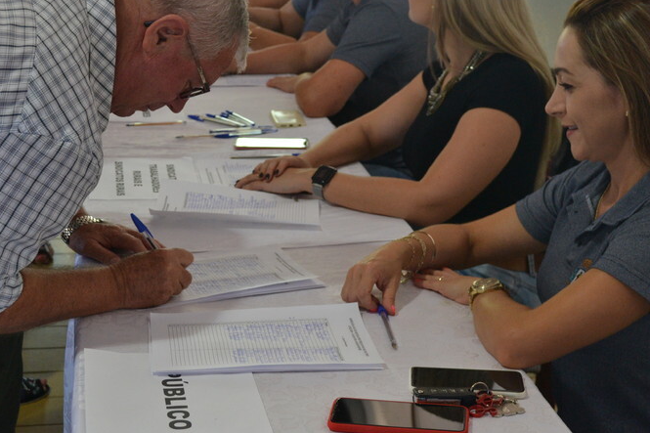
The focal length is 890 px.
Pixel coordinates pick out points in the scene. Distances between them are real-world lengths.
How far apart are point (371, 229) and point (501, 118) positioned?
420 millimetres

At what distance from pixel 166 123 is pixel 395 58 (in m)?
0.87

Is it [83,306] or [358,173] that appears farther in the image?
[358,173]

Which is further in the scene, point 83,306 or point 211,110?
point 211,110

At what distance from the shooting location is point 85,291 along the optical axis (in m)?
1.40

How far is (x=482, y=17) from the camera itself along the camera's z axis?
7.29ft

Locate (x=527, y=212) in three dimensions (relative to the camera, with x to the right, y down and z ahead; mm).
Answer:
(410, -8, 1830)

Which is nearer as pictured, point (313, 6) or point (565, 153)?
point (565, 153)

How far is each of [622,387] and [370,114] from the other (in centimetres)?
125

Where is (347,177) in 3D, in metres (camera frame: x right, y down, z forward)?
(0.05, -0.09, 2.07)

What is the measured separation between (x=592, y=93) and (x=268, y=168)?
0.84 metres

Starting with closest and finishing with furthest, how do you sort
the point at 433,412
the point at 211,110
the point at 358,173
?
the point at 433,412
the point at 358,173
the point at 211,110

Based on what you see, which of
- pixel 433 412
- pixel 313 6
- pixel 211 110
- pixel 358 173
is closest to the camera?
pixel 433 412

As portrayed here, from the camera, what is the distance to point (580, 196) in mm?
1681

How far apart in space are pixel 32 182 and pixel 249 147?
1342 mm

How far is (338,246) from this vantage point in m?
1.81

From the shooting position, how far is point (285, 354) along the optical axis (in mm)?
1339

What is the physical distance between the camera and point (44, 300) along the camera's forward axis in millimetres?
1295

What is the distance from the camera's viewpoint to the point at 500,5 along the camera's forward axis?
2236 mm

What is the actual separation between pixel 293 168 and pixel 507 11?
26.3 inches

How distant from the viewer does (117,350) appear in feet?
4.37

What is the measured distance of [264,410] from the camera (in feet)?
3.94

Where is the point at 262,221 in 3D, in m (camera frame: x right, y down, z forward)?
(-0.13, 0.01, 1.90)
